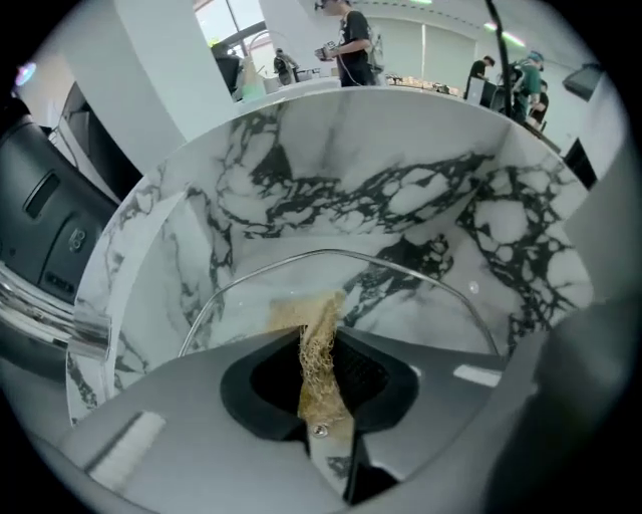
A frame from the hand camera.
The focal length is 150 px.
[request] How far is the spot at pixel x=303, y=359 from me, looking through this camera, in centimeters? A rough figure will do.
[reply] 9 cm
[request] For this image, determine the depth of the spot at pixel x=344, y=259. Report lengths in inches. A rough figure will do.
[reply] 8 in
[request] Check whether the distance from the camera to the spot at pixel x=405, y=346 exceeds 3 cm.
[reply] yes
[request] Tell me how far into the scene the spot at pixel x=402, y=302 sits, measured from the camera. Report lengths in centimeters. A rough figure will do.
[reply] 15 cm
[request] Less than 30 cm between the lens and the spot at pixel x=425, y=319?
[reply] yes
